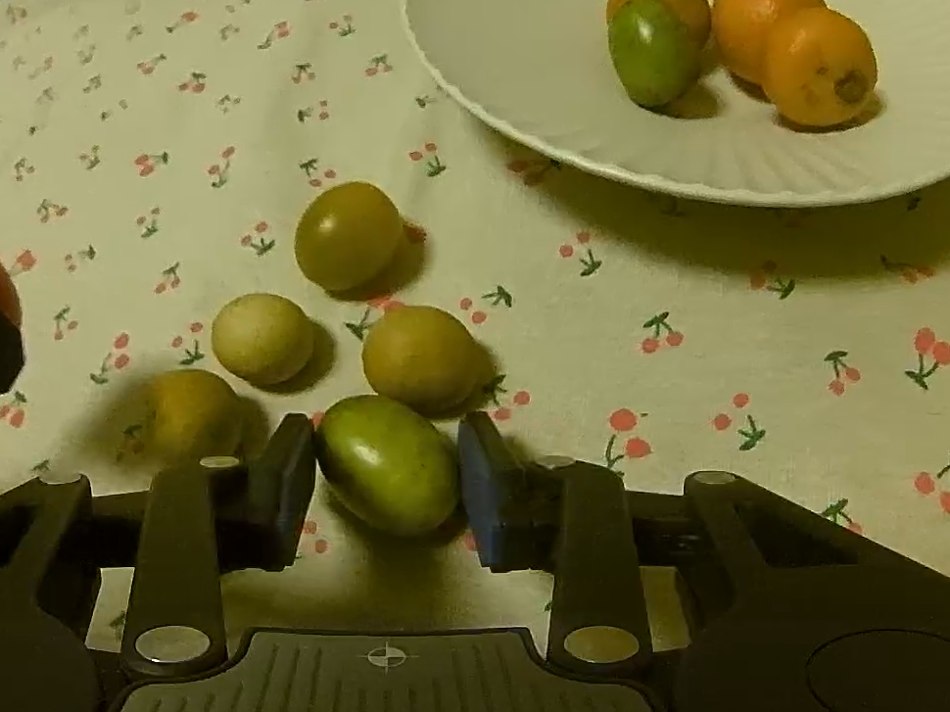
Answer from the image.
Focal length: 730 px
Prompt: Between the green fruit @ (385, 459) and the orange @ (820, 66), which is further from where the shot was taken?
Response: It would be the orange.

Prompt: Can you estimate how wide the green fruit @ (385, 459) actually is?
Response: Probably around 3.1 cm.

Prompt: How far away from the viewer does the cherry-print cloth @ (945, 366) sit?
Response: The camera is 14.7 cm from the cherry-print cloth @ (945, 366).

